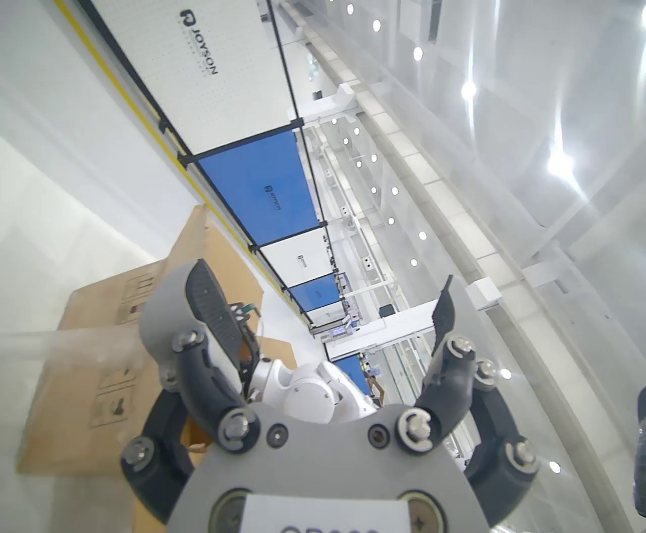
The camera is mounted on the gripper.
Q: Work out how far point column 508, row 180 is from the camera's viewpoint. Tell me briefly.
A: Roughly 498 cm from the viewpoint.
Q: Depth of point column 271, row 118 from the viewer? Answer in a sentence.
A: Its depth is about 205 cm.
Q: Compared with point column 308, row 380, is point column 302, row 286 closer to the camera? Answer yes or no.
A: no
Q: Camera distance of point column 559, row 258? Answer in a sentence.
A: It's 451 cm away.
